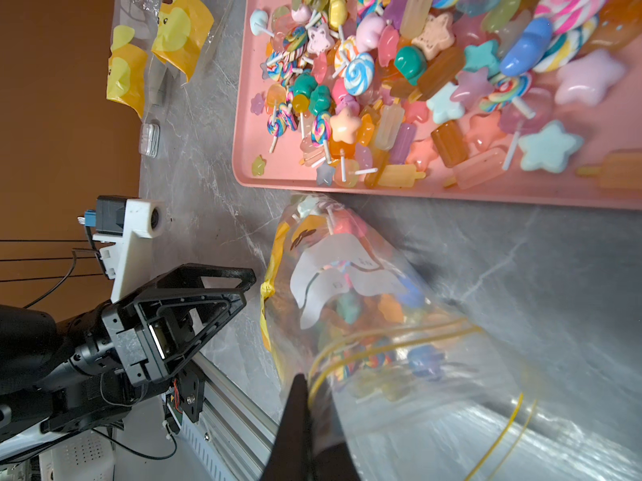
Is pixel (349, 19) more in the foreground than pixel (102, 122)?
yep

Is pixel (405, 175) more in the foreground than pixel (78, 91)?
yep

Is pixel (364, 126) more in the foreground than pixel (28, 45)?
yep

